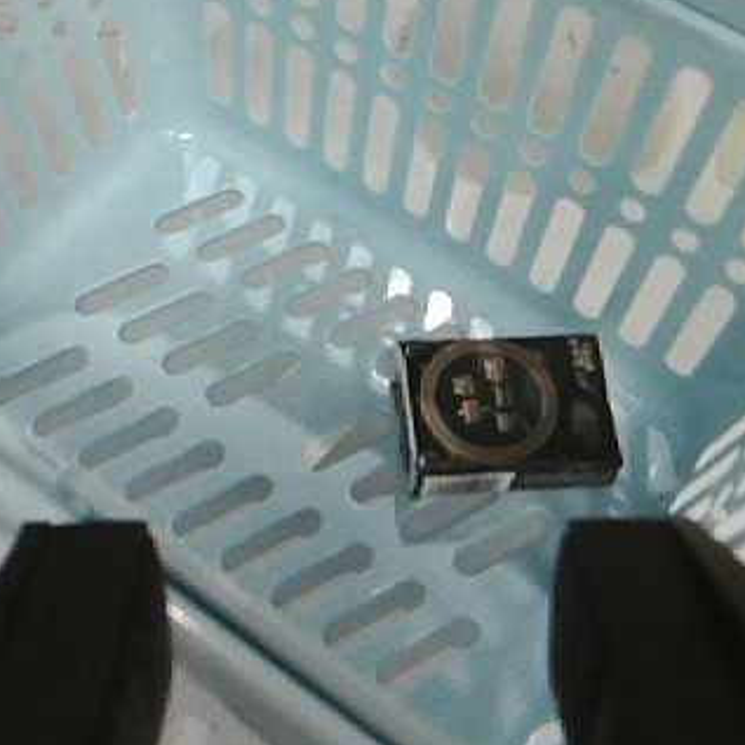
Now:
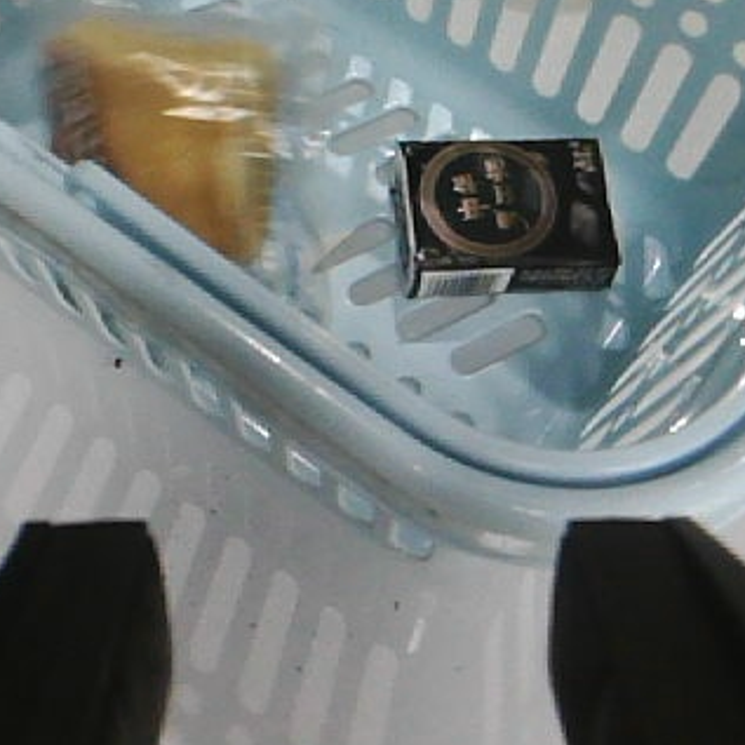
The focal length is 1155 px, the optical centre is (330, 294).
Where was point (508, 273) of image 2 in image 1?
[510, 476]
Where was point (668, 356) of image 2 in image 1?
hidden
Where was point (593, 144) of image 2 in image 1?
[592, 341]
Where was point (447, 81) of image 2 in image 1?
[447, 269]
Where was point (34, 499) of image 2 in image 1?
hidden
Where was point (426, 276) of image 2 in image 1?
[428, 480]
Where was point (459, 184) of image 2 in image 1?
[459, 386]
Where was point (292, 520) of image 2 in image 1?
hidden
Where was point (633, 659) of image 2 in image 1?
on the gripper
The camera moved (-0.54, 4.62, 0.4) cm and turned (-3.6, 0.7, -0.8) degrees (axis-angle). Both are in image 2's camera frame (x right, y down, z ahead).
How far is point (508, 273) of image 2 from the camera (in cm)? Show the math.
Match in image 1: (510, 476)
Lens distortion: small
Without the rotation = (510, 476) rotated by (3.6, -0.7, 0.8) degrees = (492, 404)
Parallax in y = 404 − 273 = 131 px
Pixels from centre = 404 − 294 = 110 px
Depth = (focal length × move down − pixels from centre × move ahead) / parallax = (1155 × 4.62 − 110 × 0.4) / 131 = (5336.1 − 44) / 131 = 5292.1 / 131 = 40.4 cm
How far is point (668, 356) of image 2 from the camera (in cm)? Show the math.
Match in image 1: hidden, so can't triangulate
Depth ≈ 30.5 cm
